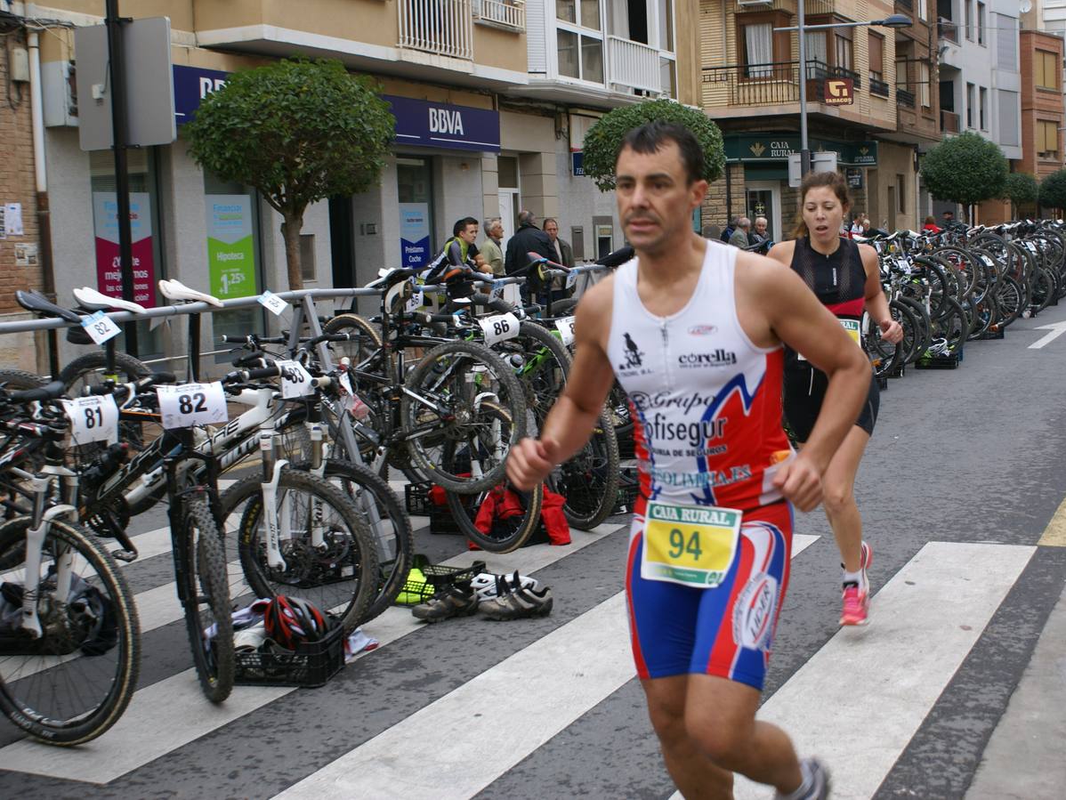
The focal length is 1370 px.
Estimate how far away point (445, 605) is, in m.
6.164
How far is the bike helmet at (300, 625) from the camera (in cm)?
534.8
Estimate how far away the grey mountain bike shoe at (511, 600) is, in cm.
610.2
